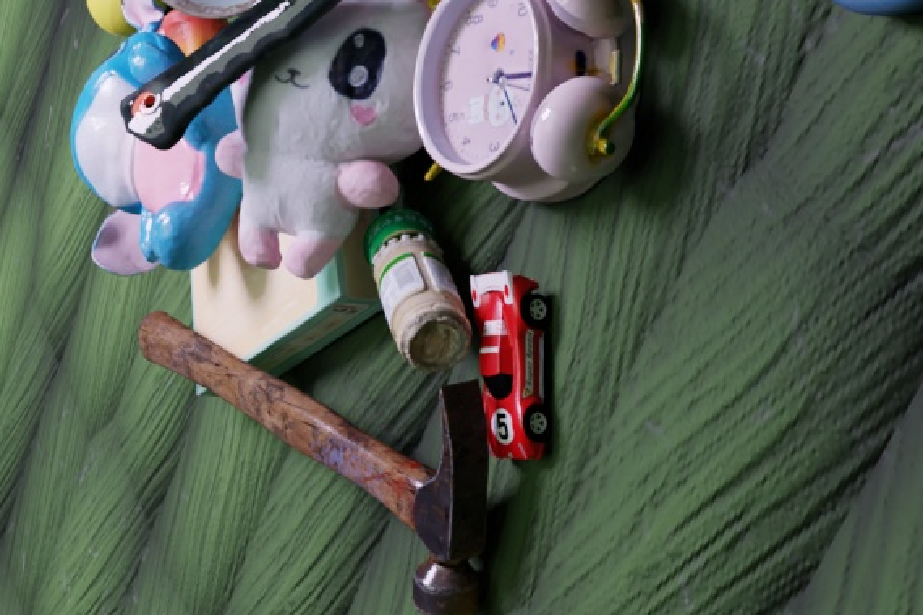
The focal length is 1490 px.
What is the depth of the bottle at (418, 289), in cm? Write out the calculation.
Endpoints: (388, 210), (446, 369)
Real size ≈ 8.9 cm
Apparent size = √((446 - 388)² + (369 - 210)²) = 169 px
Depth = focal length × real size / apparent size = 1490 × 8.9 / 169 = 78.5 cm
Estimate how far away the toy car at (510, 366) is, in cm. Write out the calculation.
Endpoints: (507, 271), (528, 460)
Real size ≈ 9.4 cm
Apparent size = √((528 - 507)² + (460 - 271)²) = 190 px
Depth = focal length × real size / apparent size = 1490 × 9.4 / 190 = 73.7 cm
